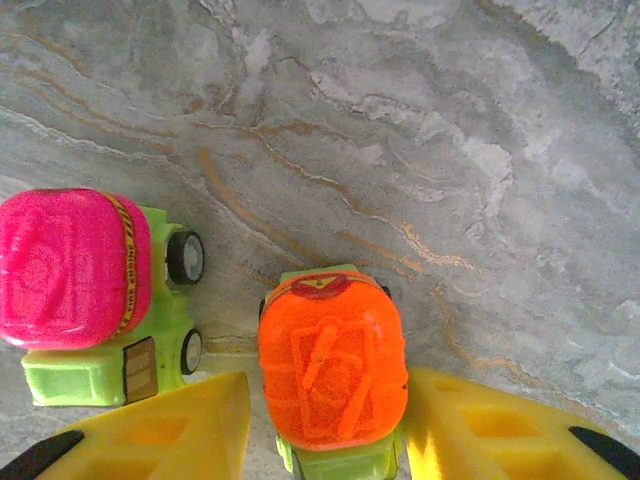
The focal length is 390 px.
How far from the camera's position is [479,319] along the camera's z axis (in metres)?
0.097

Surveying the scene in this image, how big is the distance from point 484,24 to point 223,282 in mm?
88

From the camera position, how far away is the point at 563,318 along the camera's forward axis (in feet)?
0.314

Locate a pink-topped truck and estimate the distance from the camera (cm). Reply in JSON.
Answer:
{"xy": [80, 280], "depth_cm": 6.6}

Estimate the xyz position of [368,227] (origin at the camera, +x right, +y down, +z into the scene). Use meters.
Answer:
(0.012, -0.003, 0.096)

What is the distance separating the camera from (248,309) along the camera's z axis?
3.93 inches

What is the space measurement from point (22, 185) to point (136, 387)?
6.3 cm

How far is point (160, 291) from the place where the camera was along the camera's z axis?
0.278 ft

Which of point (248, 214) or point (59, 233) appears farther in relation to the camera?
point (248, 214)

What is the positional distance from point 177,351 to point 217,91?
0.203 ft

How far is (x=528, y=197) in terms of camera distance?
9.3cm

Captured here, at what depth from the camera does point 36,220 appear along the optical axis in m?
0.066

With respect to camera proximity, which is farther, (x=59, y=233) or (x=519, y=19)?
(x=519, y=19)

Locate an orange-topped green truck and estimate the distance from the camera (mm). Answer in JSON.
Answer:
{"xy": [331, 370], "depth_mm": 63}

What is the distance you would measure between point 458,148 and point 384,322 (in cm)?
5.0

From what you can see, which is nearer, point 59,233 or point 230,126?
point 59,233

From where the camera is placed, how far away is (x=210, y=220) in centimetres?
9.8

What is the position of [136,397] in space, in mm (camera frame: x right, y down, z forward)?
(-37, 31, 77)

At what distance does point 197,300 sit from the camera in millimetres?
100
